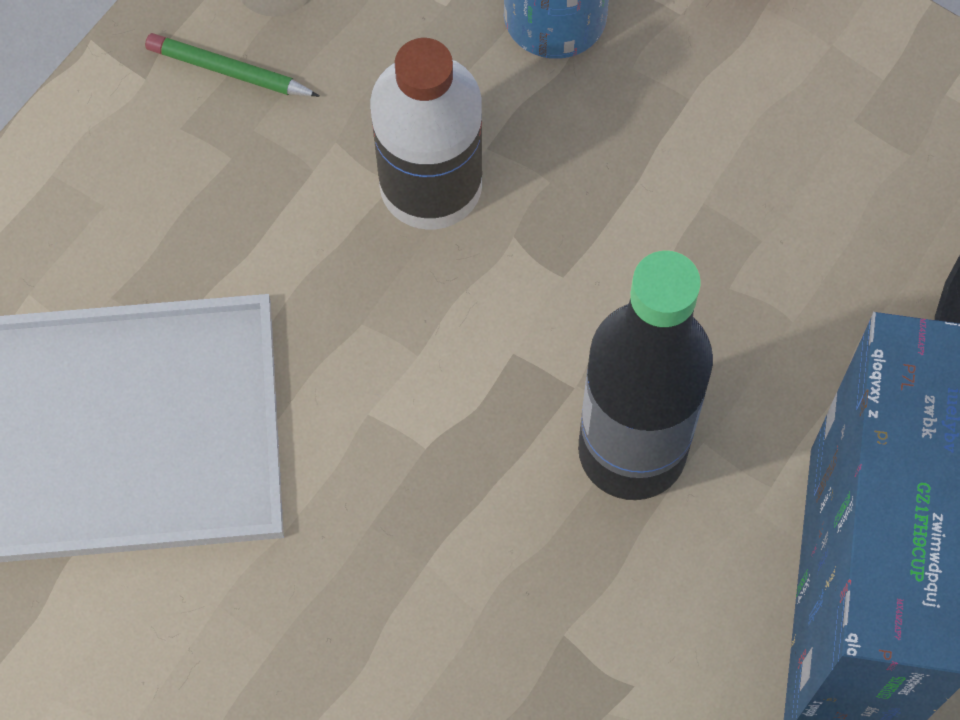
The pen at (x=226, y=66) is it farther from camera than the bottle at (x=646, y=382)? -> yep
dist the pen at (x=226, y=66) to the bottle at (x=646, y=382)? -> 37.2 centimeters
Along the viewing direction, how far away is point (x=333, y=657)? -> 108.4 centimeters
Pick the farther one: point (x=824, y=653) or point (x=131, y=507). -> point (x=131, y=507)
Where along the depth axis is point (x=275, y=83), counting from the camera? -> 119.6 centimeters
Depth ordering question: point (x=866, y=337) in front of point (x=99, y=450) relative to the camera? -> yep
